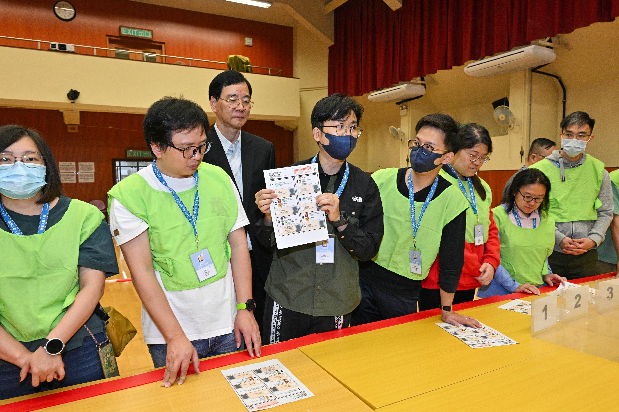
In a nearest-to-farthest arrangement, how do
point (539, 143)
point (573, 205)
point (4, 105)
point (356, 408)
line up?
point (356, 408) → point (573, 205) → point (539, 143) → point (4, 105)

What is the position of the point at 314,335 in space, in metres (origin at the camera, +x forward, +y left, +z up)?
(1.58, -0.02, -0.53)

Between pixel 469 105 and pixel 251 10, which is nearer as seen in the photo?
pixel 469 105

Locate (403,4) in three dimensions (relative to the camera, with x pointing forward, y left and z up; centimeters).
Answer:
(753, -182, 394)

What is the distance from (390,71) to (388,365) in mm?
7506

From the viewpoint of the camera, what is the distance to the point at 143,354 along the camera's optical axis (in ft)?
10.8

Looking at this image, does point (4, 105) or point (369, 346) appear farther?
point (4, 105)

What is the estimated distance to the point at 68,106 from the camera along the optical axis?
299 inches

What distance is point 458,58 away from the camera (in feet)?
21.4

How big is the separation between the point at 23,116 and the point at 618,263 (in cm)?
1113

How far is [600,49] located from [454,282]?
224 inches

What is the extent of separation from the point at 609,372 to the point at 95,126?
1085cm

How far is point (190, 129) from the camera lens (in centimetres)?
139

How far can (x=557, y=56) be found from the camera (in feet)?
19.7

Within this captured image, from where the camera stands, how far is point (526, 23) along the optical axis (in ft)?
17.3

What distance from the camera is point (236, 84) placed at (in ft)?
7.47

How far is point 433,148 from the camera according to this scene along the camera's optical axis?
184 cm

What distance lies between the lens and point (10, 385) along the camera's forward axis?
1.25m

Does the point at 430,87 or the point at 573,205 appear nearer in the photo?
the point at 573,205

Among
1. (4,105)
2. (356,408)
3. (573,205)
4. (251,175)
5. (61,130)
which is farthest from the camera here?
(61,130)

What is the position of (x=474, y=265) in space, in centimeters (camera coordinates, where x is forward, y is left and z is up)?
(219, -94, -34)

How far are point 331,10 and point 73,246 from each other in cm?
973

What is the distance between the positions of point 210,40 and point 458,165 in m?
9.75
